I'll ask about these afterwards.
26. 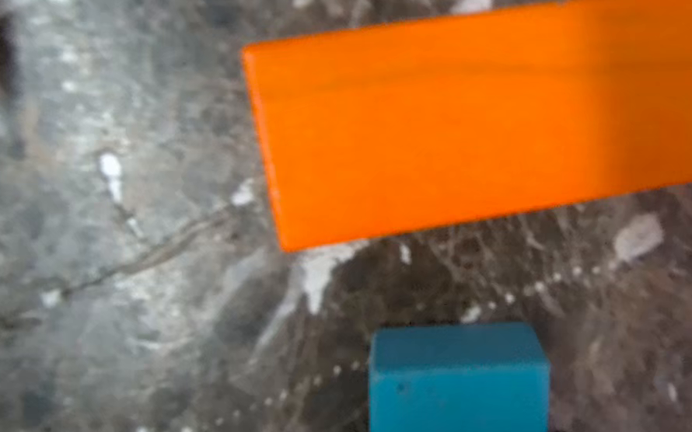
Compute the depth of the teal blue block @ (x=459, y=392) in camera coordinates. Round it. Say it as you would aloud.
eight centimetres
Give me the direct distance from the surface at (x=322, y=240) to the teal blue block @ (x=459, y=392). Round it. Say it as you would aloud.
three centimetres
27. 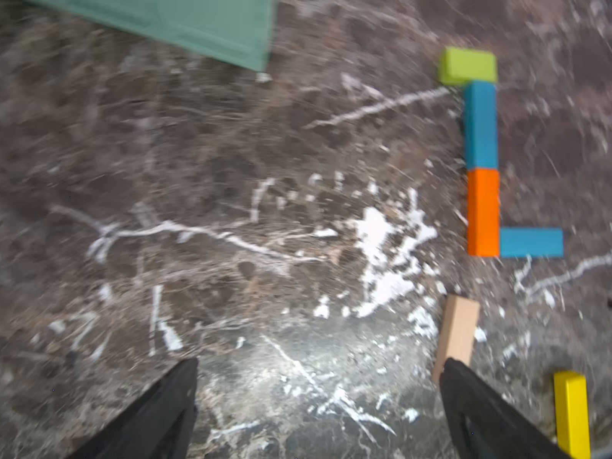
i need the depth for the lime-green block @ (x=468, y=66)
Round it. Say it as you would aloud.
twenty-seven centimetres
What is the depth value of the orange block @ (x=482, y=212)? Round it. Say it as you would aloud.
twenty-seven centimetres
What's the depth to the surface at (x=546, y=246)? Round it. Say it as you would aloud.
twenty-eight centimetres
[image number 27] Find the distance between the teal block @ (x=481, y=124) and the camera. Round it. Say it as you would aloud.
twenty-seven centimetres
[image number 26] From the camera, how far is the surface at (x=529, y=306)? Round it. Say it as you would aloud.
nine centimetres
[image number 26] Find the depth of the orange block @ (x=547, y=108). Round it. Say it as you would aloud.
seven centimetres
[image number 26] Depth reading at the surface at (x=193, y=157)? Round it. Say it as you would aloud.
nine centimetres
